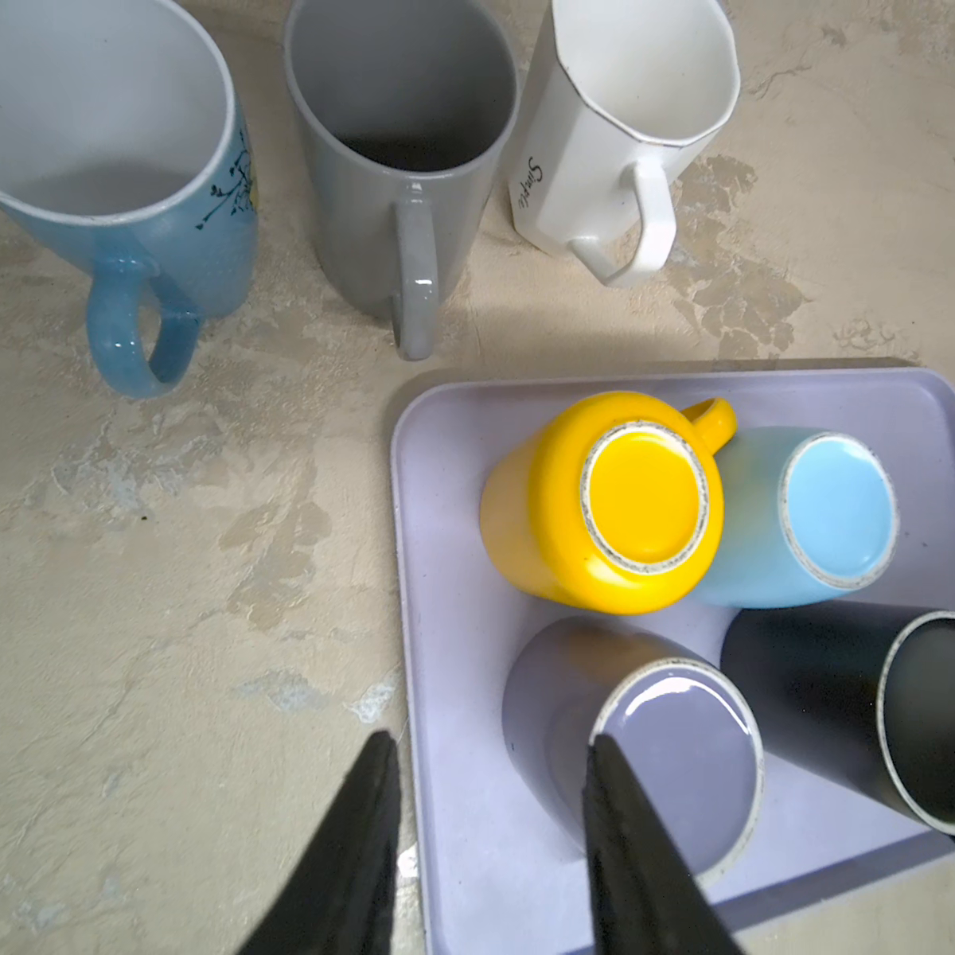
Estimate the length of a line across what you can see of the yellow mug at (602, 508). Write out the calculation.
Real span ≈ 7.6 cm
Edges: (589, 608), (618, 392)
Apparent span = √((618 − 589)² + (608 − 392)²) = 218 px
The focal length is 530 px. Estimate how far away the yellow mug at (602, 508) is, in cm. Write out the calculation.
Depth = focal length × real span / apparent span = 530 × 7.6 / 218 = 18.5 cm
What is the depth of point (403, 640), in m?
0.251
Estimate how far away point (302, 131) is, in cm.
18.0
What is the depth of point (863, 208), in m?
0.386
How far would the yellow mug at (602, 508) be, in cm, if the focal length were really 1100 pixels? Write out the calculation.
Depth = focal length × real span / apparent span = 1100 × 7.6 / 218 = 38.3 cm
